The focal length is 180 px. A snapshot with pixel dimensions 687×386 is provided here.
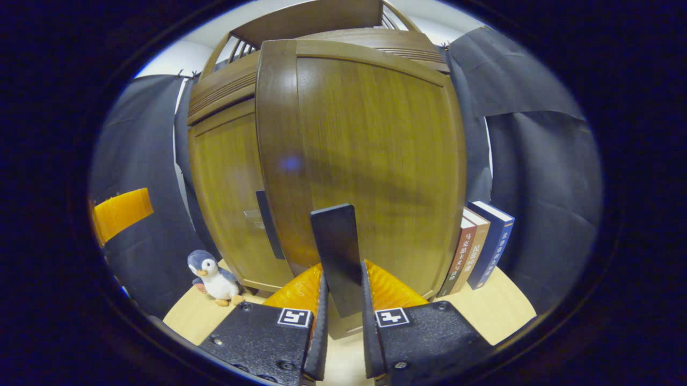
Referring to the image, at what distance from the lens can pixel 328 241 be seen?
106 millimetres

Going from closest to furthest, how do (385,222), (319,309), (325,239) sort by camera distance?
(319,309)
(325,239)
(385,222)

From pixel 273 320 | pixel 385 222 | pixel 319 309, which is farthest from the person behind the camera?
pixel 385 222

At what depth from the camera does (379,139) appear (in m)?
0.126

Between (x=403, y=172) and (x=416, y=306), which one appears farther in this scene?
(x=403, y=172)

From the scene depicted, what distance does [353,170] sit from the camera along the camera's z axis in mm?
129

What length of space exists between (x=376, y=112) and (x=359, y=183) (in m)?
0.067

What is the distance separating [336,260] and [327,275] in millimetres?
14

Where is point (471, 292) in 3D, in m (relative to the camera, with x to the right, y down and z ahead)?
(0.324, 0.278, 0.282)

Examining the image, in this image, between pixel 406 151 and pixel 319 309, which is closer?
pixel 319 309

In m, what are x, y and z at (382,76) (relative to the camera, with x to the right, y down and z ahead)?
(0.032, -0.116, 0.110)

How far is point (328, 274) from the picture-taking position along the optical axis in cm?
10.6

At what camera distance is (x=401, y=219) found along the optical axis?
0.149 metres

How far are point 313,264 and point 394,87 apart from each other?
17.8 cm

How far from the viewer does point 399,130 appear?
0.414 feet

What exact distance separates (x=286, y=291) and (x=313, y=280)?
21mm

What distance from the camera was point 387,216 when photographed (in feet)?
0.476

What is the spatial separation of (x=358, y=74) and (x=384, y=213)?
138mm

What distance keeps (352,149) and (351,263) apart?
9.4 cm

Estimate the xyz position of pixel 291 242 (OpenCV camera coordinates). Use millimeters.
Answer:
(-38, 36, 115)

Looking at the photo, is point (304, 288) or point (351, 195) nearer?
point (304, 288)

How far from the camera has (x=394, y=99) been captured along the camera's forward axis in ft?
0.386

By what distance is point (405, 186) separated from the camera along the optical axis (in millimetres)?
141
